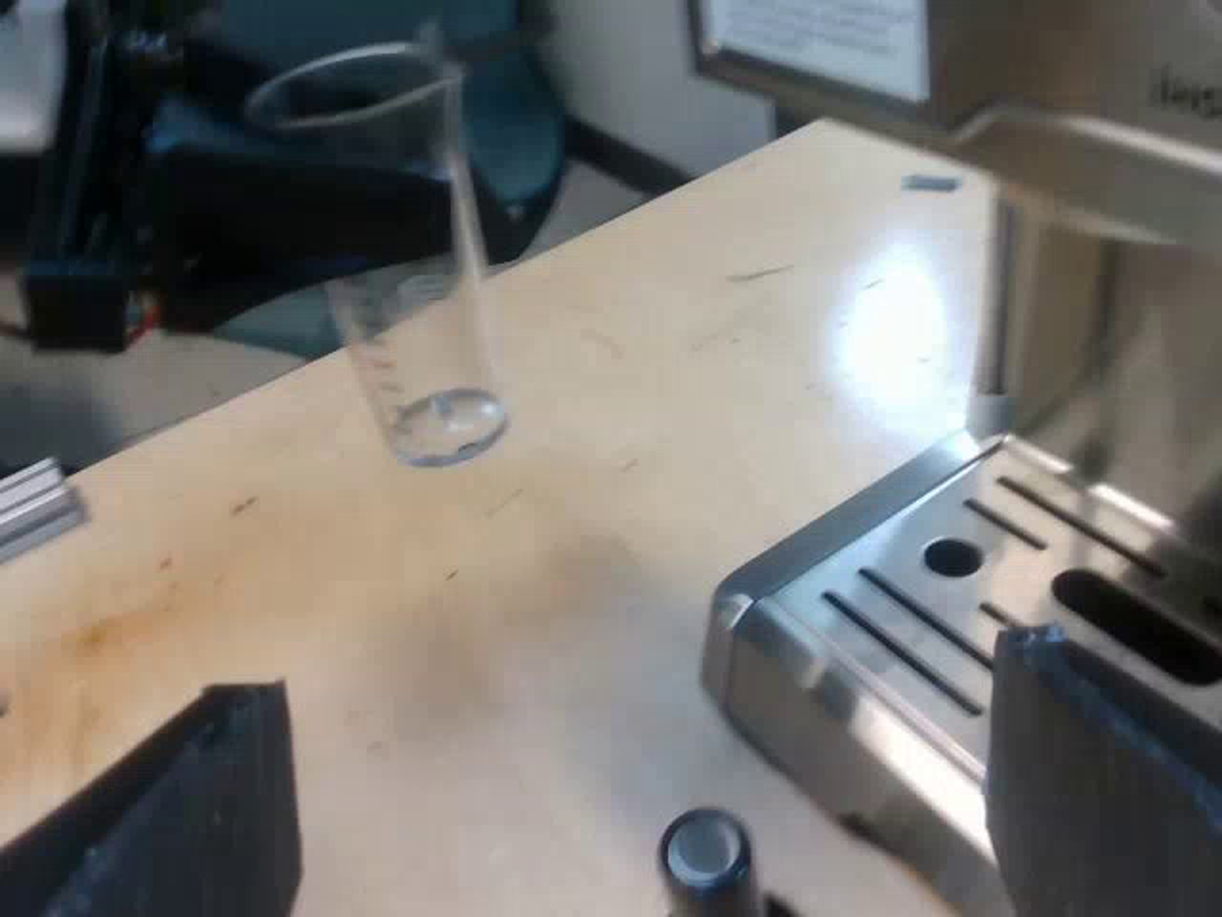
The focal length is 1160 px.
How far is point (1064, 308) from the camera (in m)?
0.365
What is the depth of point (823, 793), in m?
0.368
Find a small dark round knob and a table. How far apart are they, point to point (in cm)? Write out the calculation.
Small dark round knob: pixel (707, 851), depth ≈ 29.9 cm
Table: pixel (631, 344), depth ≈ 62.1 cm
Difference across the image ≈ 16.8 cm
Depth difference = 62.1 − 29.9 = 32.2 cm
Straight-line distance = √(difference across the image² + depth difference²) = √(16.8² + 32.2²) = 36.3 cm
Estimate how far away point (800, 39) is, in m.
0.244
